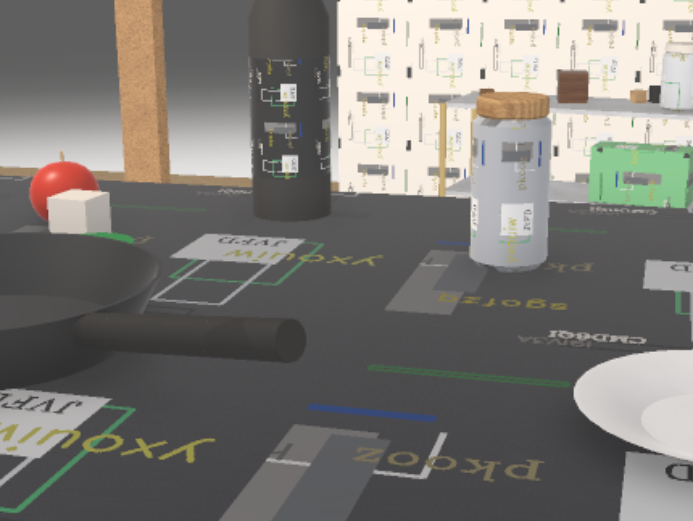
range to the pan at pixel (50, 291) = 87 cm
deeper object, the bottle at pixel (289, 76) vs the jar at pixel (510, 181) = The bottle
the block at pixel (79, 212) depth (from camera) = 102 cm
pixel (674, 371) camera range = 68 cm
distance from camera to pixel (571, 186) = 221 cm
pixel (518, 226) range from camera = 92 cm
